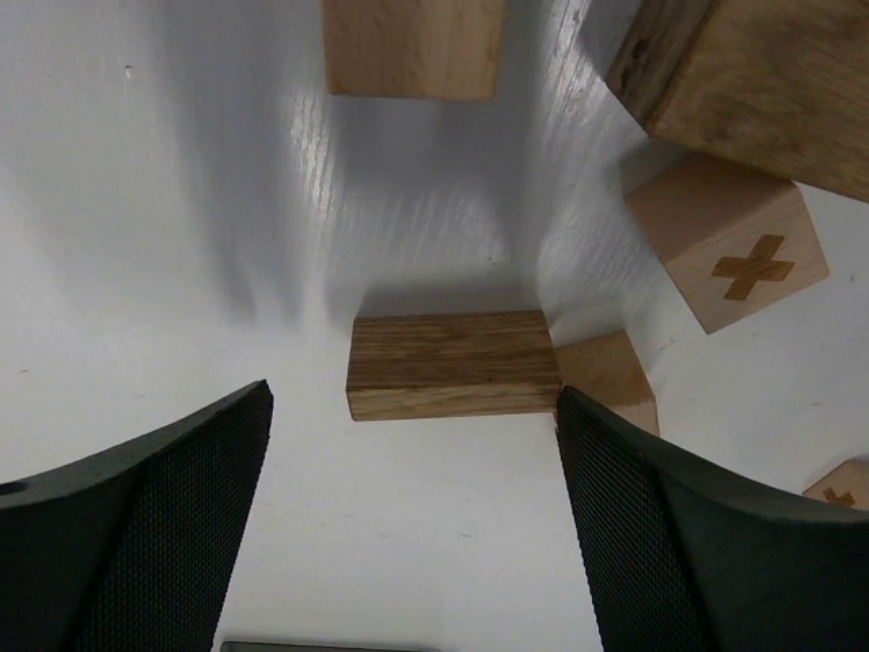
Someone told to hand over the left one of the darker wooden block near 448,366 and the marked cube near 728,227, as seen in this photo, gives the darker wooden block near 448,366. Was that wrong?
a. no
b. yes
a

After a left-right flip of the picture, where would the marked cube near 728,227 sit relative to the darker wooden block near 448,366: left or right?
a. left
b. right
a

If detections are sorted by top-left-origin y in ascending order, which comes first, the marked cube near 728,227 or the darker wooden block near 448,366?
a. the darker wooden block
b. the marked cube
b

